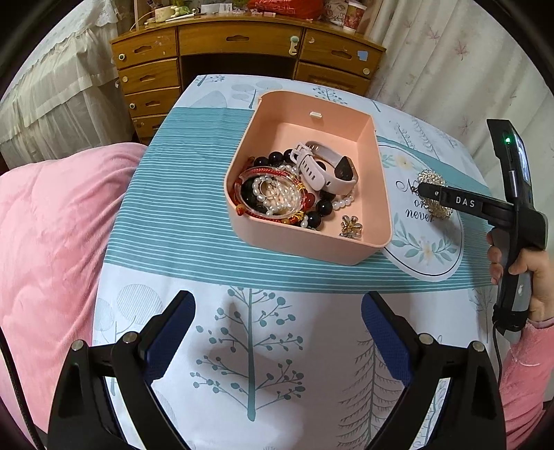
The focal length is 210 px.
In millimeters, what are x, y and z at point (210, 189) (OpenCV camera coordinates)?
(-62, -42, 190)

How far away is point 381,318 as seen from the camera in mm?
86

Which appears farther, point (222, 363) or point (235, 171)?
point (235, 171)

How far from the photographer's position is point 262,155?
0.698ft

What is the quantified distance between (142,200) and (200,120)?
0.13 meters

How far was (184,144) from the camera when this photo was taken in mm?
213

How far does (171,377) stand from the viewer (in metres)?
0.12

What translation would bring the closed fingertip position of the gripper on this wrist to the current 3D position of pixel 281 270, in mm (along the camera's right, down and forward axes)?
(5, -6, 37)

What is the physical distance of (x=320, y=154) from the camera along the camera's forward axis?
21.4 centimetres

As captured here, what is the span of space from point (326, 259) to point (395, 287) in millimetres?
75

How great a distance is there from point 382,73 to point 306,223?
91.3cm

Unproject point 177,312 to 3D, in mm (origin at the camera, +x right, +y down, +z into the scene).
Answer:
(-48, 38, 91)

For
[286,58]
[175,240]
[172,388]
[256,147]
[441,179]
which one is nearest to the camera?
[172,388]

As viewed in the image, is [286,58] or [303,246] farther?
[286,58]

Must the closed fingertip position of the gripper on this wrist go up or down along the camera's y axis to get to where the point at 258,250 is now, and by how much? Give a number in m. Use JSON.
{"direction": "up", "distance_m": 0.022}

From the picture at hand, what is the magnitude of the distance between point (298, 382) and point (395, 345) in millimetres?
94

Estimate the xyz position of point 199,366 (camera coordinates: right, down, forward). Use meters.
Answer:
(-0.056, 0.096, 0.127)

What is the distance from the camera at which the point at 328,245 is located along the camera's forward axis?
147 mm

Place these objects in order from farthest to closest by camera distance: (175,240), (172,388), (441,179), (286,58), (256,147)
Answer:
(286,58), (441,179), (256,147), (175,240), (172,388)

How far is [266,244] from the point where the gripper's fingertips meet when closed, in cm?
4.3

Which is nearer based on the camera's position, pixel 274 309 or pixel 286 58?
pixel 274 309

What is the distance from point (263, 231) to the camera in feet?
0.47

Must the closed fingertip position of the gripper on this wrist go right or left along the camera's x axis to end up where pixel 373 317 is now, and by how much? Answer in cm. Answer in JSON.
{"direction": "right", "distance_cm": 5.0}

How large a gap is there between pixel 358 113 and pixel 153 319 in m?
0.27

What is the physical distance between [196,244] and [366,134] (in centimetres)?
21.9

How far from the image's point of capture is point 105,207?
0.32 m

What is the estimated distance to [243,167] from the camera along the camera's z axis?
0.18 meters
